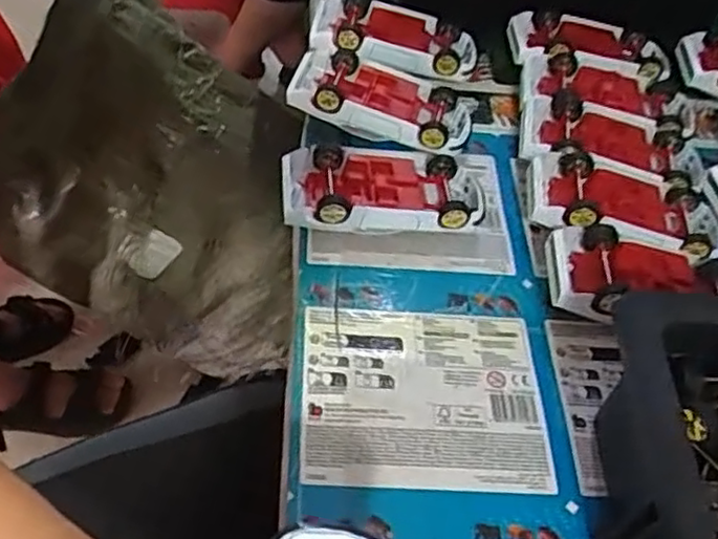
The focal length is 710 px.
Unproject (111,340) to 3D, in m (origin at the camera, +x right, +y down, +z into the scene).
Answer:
(-0.413, 0.118, 1.157)

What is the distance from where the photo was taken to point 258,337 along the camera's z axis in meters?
0.99

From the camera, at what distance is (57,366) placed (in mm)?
1097

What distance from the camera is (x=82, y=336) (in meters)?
1.14

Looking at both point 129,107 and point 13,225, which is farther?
point 13,225

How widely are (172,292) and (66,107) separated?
329mm

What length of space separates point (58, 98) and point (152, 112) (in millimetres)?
100

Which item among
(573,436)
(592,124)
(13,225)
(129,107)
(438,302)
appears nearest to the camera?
(573,436)

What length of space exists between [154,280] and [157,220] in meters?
0.12

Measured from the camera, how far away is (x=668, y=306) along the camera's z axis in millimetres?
339

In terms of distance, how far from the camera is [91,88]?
0.72 m

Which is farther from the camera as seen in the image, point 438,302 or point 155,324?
point 155,324

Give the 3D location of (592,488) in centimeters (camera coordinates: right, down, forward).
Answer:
(12.2, 11.4, 37.6)

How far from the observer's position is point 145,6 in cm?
74.1

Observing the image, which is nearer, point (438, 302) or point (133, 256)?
point (438, 302)

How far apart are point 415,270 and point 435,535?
16.5 centimetres

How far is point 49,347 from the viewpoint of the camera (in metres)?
1.12

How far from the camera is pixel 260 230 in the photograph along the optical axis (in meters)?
0.87

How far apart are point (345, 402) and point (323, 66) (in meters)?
0.26

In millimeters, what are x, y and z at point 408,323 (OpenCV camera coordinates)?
(29, 32, 426)

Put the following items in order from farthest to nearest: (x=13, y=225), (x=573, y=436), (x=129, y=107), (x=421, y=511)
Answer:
(x=13, y=225) → (x=129, y=107) → (x=573, y=436) → (x=421, y=511)

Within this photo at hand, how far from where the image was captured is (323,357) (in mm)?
404

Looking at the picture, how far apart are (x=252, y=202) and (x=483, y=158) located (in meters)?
0.38
